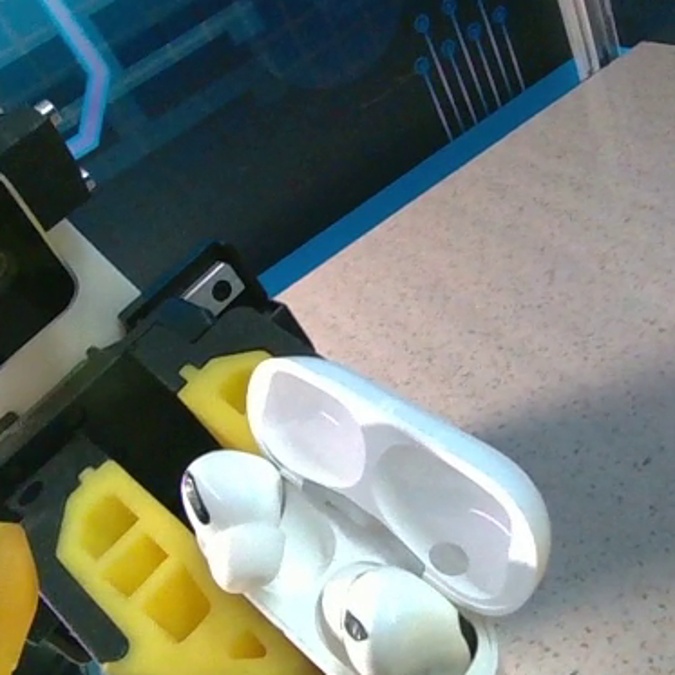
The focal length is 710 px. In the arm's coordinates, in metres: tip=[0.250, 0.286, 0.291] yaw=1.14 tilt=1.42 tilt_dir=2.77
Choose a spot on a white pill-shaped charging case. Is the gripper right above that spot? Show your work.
White pill-shaped charging case: at (386, 484)
Going straight down, the gripper lands at: (392, 587)
Error right in the picture ≈ 0.001 m
Error up in the picture ≈ 0.017 m
Picture right, in the arm's axes = (cos(yaw), sin(yaw)) = (cos(1.14), sin(1.14)) = (0.418, 0.909)
Picture up, in the arm's axes = (-sin(yaw), cos(yaw)) = (-0.909, 0.418)
Move = error right * picture right + error up * picture up = 0.001 * (0.418, 0.909) + 0.017 * (-0.909, 0.418) = (-0.015, 0.008) m
New position = tip + move = (0.250, 0.286) + (-0.015, 0.008) = (0.235, 0.294) m
Length of the move = sqrt((-0.015)^2 + 0.008^2) = 0.017 m
Lined up (within 0.02 m)? 0.017 < 0.02, so yes
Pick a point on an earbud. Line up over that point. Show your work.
Earbud: at (234, 489)
Going straight down, the gripper lands at: (392, 587)
Error right in the picture ≈ -0.024 m
Error up in the picture ≈ 0.020 m
Picture right, in the arm's axes = (cos(yaw), sin(yaw)) = (cos(1.14), sin(1.14)) = (0.418, 0.909)
Picture up, in the arm's axes = (-sin(yaw), cos(yaw)) = (-0.909, 0.418)
Move = error right * picture right + error up * picture up = -0.024 * (0.418, 0.909) + 0.020 * (-0.909, 0.418) = (-0.028, -0.013) m
New position = tip + move = (0.250, 0.286) + (-0.028, -0.013) = (0.222, 0.273) m
Length of the move = sqrt((-0.028)^2 + (-0.013)^2) = 0.031 m
Lined up before moving (within 0.02 m)? 0.031 >= 0.02, so no
